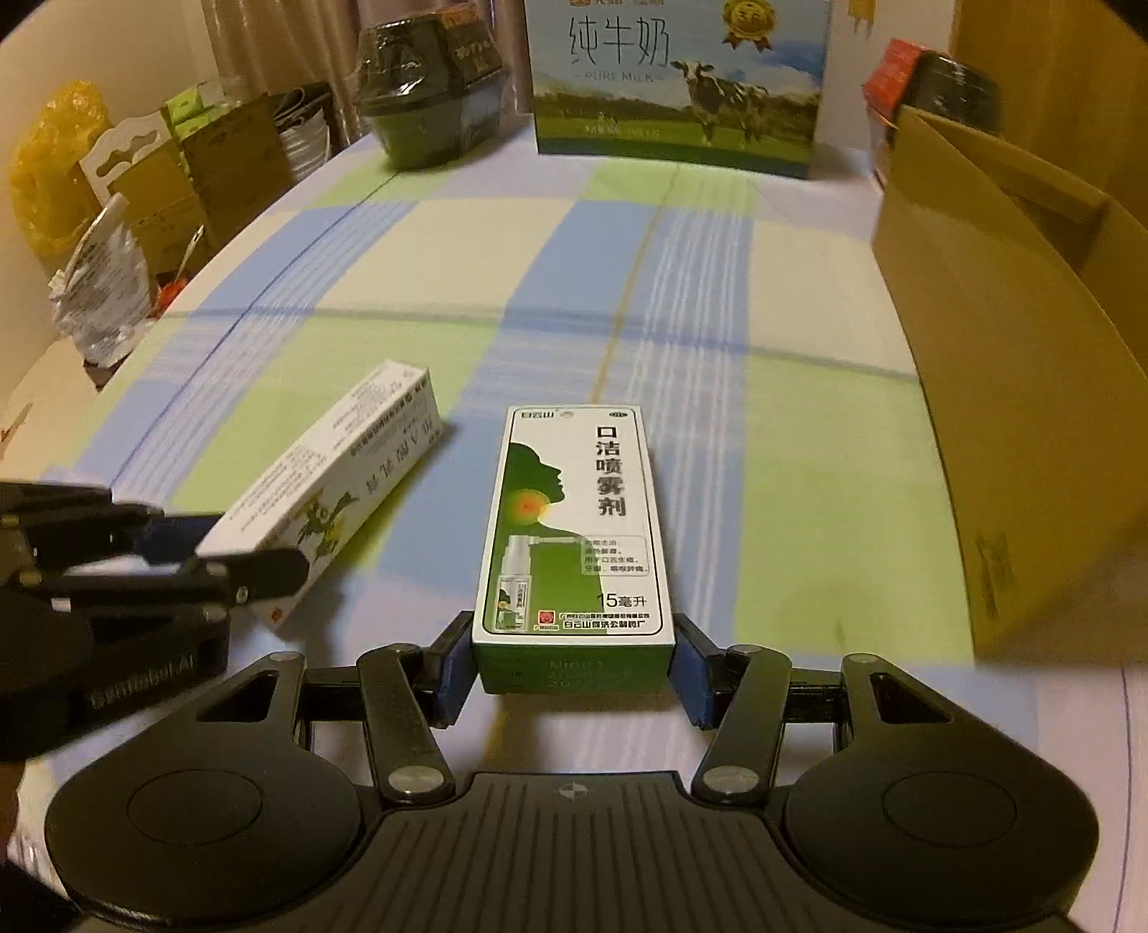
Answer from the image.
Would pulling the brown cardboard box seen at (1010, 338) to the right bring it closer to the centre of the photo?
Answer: no
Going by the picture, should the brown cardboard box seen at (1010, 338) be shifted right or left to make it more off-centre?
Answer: right
